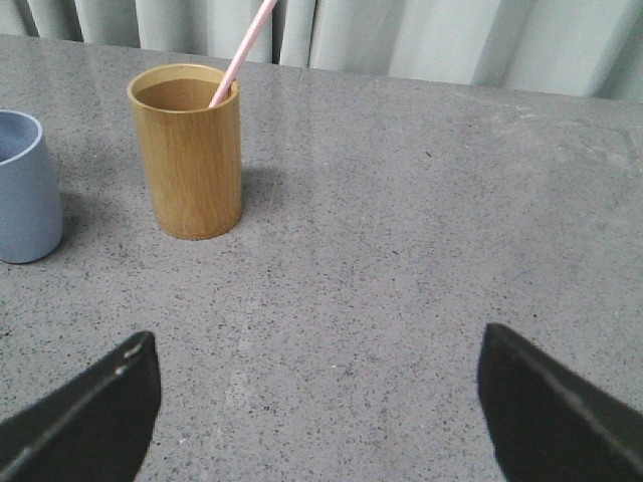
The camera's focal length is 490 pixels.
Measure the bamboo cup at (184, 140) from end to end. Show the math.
Physical span: about 14.5 cm
Edges: (182, 64), (188, 238)
Span in the image = sqrt((188 - 182)^2 + (238 - 64)^2) = 174 px
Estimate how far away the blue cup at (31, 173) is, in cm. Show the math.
Physical span: about 11.4 cm
Edges: (31, 116), (31, 261)
Span in the image = 261 - 116 = 145 px
Distance from the camera = focal length * physical span / span in the image = 490 * 11.4 / 145 = 38.5 cm
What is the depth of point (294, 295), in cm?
40.2
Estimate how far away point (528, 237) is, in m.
0.477
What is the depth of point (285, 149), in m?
0.556
